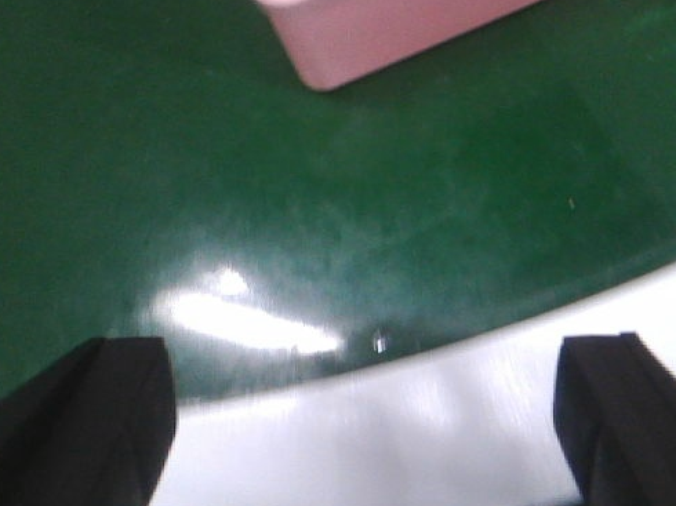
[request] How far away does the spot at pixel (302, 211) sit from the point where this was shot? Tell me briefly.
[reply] The estimated depth of the spot at pixel (302, 211) from the camera is 0.306 m.
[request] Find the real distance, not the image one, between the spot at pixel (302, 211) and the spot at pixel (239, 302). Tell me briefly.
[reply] The spot at pixel (302, 211) and the spot at pixel (239, 302) are 0.049 m apart.
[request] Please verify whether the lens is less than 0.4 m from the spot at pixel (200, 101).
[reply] yep
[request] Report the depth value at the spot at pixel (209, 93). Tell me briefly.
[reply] The spot at pixel (209, 93) is at a depth of 0.331 m.
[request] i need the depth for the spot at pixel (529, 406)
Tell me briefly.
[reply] The spot at pixel (529, 406) appears at a camera distance of 0.245 m.
